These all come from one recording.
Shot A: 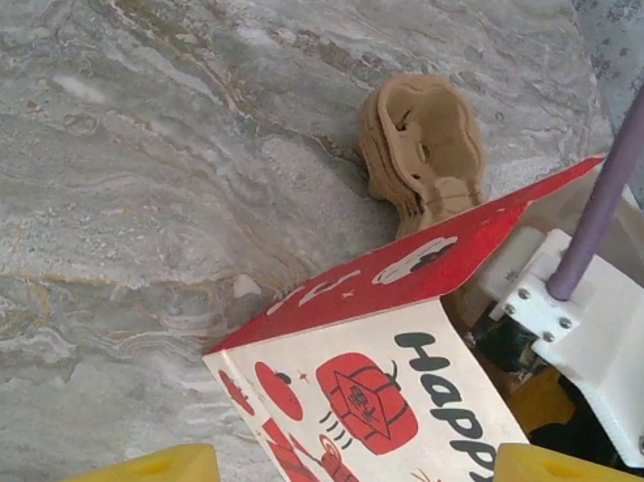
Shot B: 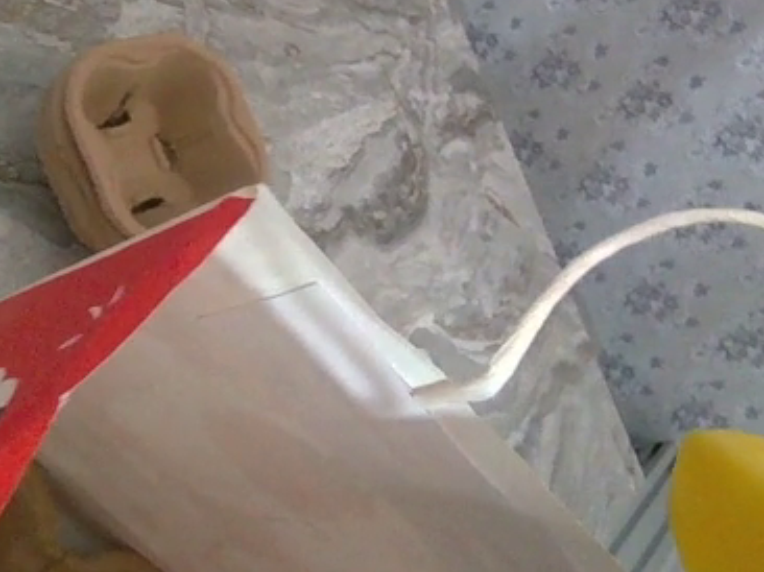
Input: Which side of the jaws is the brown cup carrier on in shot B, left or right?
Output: left
